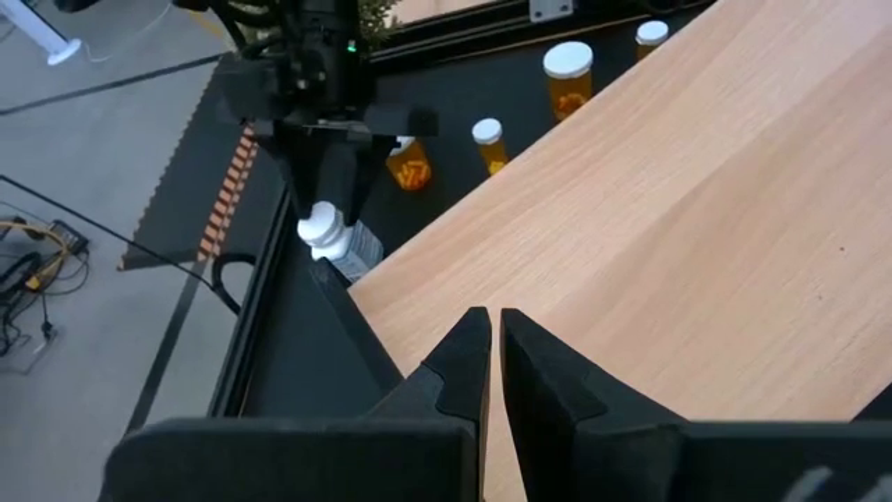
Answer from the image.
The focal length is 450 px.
The gap between the jaw tips and the white bottle seen at 349,244 is about twelve inches.
